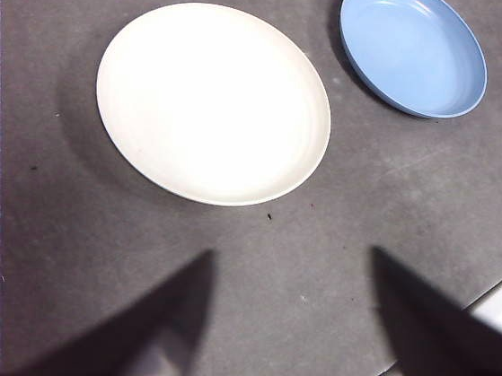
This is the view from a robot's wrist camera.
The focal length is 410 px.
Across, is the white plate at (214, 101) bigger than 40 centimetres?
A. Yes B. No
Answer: B.
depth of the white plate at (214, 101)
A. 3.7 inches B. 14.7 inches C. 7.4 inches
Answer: B.
